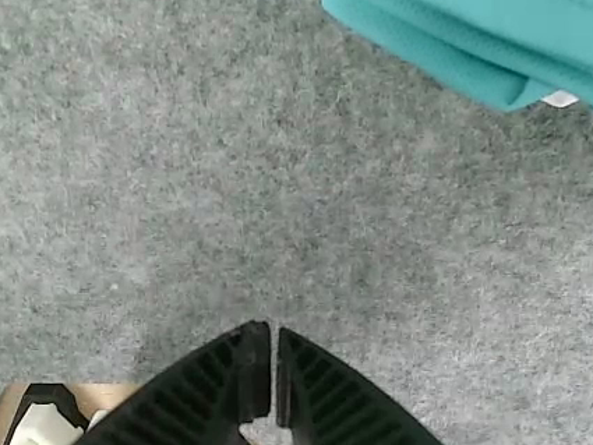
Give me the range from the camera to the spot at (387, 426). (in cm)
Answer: 10.0 cm
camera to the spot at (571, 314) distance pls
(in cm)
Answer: 22.2 cm
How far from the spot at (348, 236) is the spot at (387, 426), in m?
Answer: 0.118 m
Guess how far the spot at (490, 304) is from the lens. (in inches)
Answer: 8.7 in
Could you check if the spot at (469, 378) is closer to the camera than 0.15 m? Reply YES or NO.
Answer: NO
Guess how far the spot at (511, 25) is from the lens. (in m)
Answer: 0.126 m
